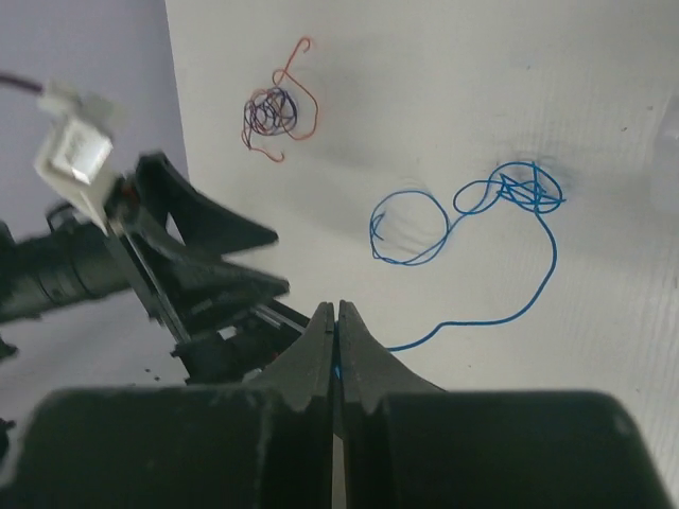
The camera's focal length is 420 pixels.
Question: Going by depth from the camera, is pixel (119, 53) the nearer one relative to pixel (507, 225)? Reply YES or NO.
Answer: NO.

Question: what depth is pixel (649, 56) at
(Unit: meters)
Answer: ~0.240 m.

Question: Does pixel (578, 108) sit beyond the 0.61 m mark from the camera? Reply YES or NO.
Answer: NO.

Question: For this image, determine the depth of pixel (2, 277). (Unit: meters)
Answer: ~0.265 m.

